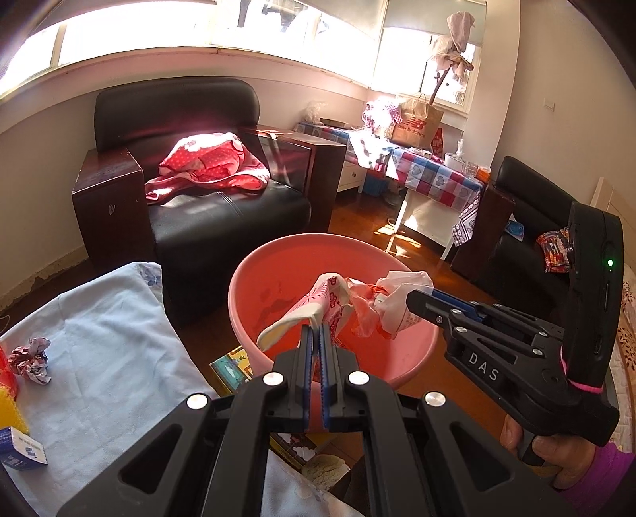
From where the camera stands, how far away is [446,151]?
1632mm

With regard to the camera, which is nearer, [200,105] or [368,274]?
[368,274]

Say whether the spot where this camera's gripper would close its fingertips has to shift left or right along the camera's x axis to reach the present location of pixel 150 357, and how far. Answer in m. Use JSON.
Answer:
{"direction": "left", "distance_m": 0.156}

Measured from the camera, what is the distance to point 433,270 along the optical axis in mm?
1272

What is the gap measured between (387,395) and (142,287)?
290 mm

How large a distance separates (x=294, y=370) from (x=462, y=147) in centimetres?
165.3

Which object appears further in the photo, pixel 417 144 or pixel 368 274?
pixel 417 144

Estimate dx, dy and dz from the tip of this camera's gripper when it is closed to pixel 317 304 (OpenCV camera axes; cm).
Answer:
(0.1, -1.5, 0.9)

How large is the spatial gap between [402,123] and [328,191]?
100.6 centimetres

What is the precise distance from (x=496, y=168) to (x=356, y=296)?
1.946m

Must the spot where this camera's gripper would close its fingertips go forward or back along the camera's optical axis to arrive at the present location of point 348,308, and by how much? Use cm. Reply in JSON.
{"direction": "forward", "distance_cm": 5.2}

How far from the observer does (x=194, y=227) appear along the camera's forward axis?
597 millimetres

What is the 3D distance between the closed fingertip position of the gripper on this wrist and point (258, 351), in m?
0.071

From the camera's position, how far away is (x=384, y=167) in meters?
1.329

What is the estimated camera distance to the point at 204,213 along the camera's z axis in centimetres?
63.8

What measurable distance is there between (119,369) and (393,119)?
1782 millimetres

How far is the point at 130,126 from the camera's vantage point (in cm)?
62.1

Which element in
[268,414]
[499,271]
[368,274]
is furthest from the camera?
[499,271]

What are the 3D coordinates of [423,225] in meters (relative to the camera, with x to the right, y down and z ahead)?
(0.661, -0.276, 1.392)

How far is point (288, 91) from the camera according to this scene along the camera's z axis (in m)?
1.300

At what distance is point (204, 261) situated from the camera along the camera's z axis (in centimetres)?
63.8

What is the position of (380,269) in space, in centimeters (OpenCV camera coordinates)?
(8.8, -0.2, 32.8)

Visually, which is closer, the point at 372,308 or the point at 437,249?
the point at 372,308

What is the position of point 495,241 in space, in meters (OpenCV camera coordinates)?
(0.940, -0.150, 1.029)

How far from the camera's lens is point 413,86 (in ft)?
5.161

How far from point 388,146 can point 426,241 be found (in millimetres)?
647

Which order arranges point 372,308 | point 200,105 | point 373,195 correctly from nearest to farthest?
point 372,308, point 200,105, point 373,195
